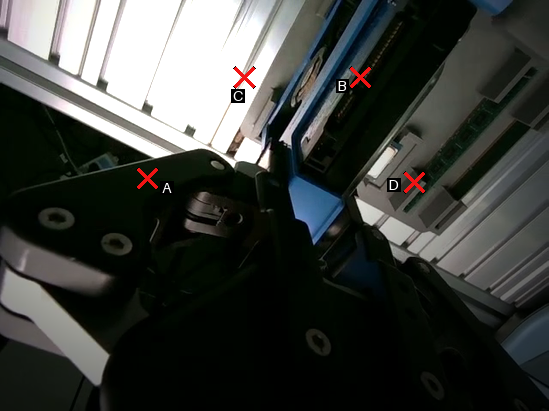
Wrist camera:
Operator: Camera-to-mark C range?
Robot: 270 mm.
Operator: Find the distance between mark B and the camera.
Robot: 119 mm.
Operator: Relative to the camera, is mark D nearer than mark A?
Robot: No.
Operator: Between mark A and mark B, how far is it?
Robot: 80 mm.
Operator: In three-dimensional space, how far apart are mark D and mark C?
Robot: 165 mm.
